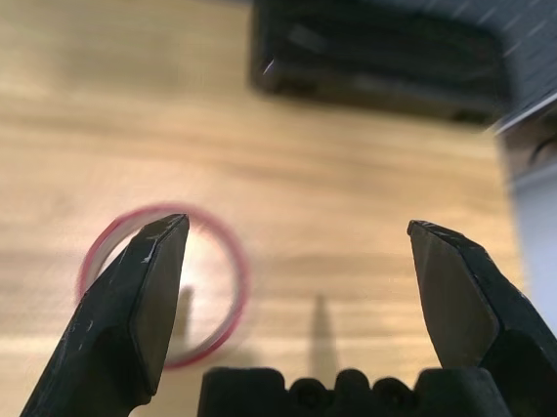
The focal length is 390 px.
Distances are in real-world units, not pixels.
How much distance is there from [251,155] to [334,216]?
7.6 cm

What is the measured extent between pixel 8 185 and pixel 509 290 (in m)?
0.258

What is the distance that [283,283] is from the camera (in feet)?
0.871

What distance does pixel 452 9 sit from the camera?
30.2cm

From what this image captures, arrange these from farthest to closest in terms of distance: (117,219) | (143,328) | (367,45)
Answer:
(367,45) → (117,219) → (143,328)

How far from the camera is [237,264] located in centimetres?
26.0

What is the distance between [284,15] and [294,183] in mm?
121

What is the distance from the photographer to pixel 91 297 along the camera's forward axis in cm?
8.3

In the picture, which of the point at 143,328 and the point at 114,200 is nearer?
the point at 143,328

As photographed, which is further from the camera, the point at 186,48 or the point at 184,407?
the point at 186,48

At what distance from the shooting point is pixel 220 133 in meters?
0.281

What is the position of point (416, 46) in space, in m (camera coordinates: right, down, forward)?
(0.109, -0.128, 0.309)

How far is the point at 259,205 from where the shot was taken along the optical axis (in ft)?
0.905

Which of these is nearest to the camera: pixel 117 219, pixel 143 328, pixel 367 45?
pixel 143 328

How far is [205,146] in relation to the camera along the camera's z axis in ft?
0.900

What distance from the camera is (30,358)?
0.205 metres

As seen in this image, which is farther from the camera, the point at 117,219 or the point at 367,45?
the point at 367,45

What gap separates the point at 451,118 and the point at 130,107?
26.1cm

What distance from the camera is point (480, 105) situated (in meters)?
0.316

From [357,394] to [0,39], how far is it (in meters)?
0.311

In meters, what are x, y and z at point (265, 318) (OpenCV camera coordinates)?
(-0.009, 0.072, 0.254)

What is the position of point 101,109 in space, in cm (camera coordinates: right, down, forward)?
(-12.0, -6.7, 25.9)

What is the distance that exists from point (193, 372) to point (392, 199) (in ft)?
0.640
